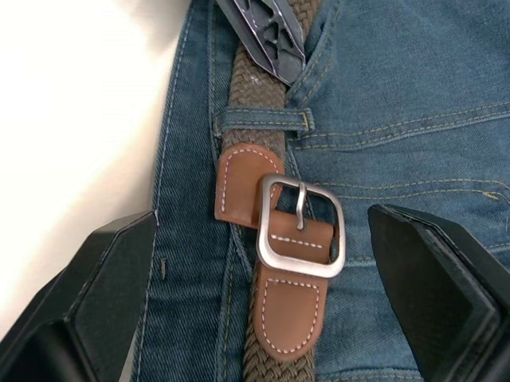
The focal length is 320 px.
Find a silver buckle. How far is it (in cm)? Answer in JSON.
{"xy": [273, 260], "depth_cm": 11.6}
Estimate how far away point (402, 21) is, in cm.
19.7
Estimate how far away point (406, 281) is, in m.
0.08
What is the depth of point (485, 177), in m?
0.17
